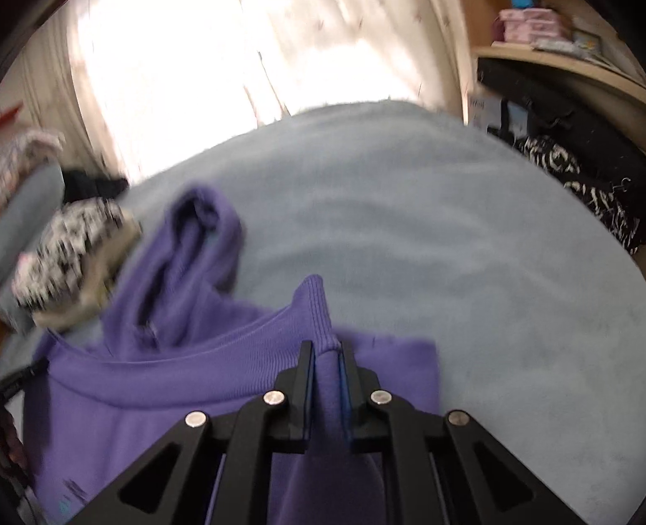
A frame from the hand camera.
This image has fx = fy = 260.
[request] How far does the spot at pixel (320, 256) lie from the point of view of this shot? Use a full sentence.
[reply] Looking through the camera, the spot at pixel (320, 256) is about 27.2 cm away.
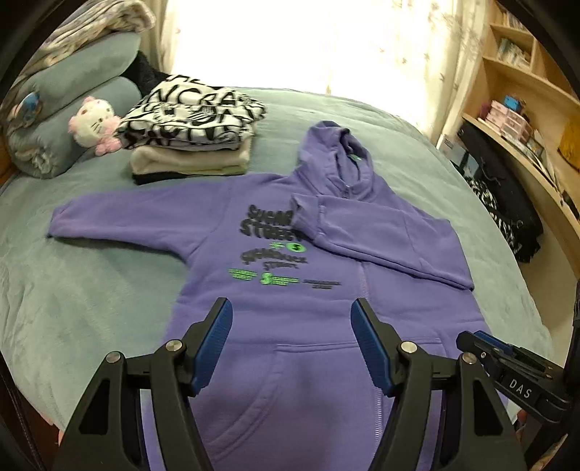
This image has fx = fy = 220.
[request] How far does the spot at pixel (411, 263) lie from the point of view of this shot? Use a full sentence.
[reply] Looking through the camera, the spot at pixel (411, 263) is about 33.8 cm away.
